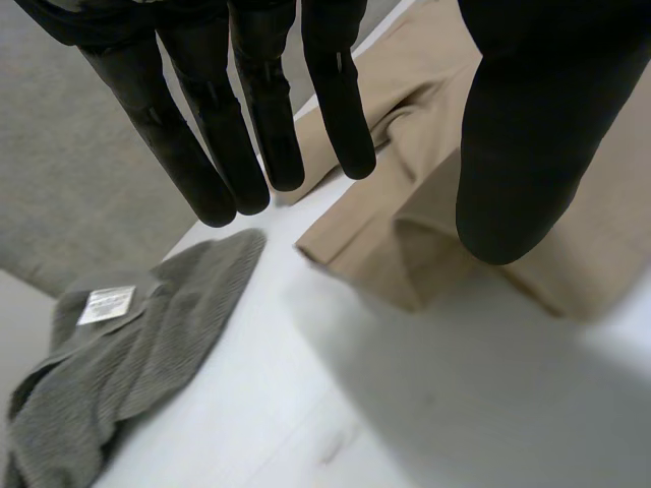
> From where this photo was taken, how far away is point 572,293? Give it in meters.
It's roughly 0.156 m from the lens.
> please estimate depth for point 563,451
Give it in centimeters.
About 13.2 cm.
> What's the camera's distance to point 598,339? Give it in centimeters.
Close to 14.7 cm.
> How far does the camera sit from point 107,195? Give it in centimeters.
Maybe 63.9 cm.
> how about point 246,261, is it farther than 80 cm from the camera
no
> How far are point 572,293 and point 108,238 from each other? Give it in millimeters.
Estimated: 681 mm.
